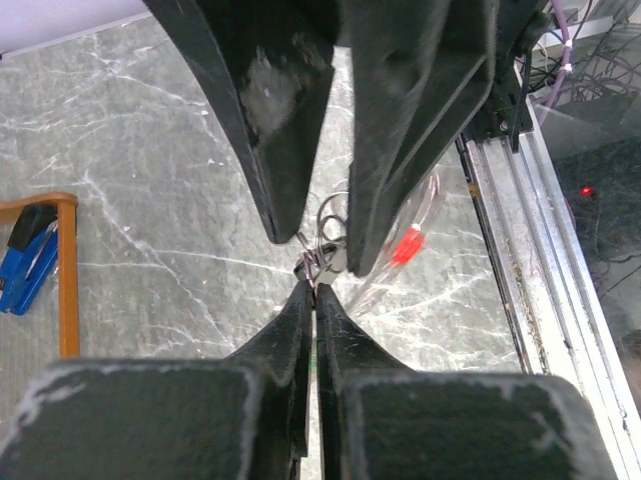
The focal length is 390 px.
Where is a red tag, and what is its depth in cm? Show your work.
Pixel: (413, 242)
Edge pixels: (395, 265), (420, 231)
Size in pixels = sqrt((420 - 395)^2 + (265 - 231)^2) = 42 px
Actual size ≈ 5.1 cm
Depth = focal length * actual size / size in pixels = 390 * 5.1 / 42 = 47.4 cm
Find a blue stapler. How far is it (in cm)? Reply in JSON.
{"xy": [32, 255], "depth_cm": 50.7}
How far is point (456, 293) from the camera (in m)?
0.452
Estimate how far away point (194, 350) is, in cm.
48.4
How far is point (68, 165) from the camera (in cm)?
57.3
